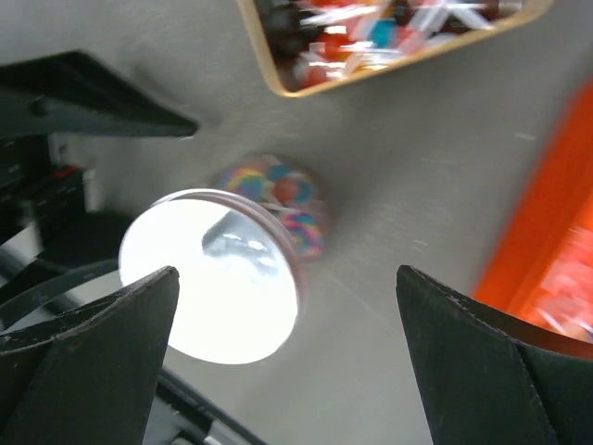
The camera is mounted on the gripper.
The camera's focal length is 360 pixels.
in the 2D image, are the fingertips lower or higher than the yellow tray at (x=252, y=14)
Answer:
lower
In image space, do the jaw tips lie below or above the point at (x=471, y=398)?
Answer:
above
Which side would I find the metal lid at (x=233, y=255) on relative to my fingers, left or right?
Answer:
left
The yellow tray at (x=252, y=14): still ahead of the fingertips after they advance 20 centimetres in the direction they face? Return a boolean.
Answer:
false
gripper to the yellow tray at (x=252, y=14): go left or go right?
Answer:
left
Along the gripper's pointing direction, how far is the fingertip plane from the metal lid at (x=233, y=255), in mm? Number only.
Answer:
6
